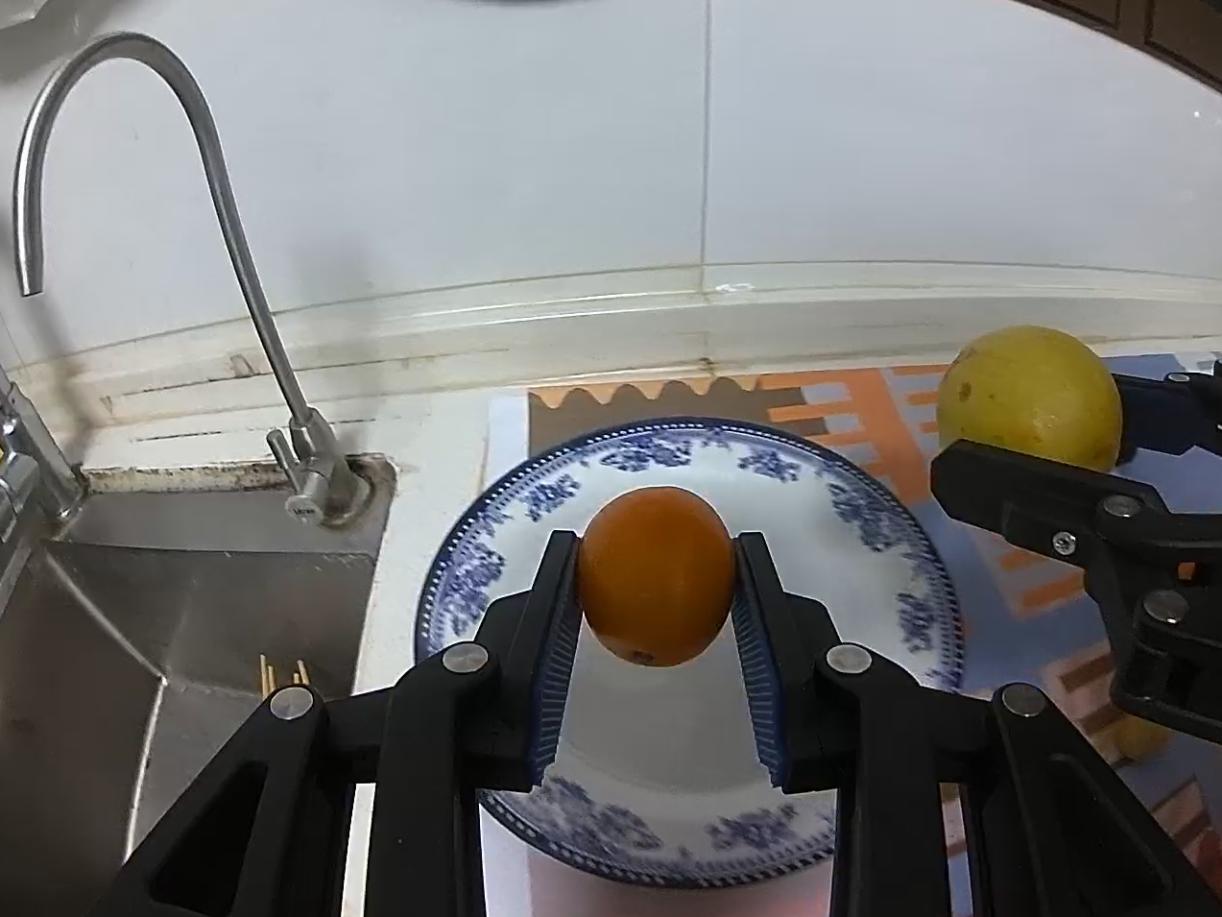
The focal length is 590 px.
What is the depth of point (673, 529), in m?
0.11
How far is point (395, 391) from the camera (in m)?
0.35
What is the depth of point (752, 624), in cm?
9.6
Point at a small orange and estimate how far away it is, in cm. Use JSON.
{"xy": [654, 559], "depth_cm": 10.4}
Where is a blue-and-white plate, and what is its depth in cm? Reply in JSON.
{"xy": [654, 793], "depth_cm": 16.8}
